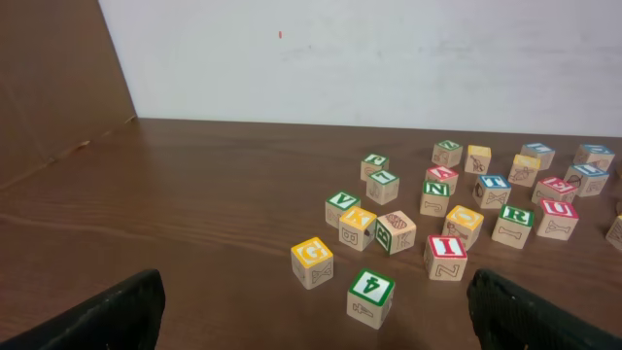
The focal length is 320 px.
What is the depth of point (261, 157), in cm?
52.3
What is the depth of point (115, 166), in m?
0.511
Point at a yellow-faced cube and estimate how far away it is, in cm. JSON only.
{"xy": [312, 256], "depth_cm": 28.8}
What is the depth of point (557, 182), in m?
0.372
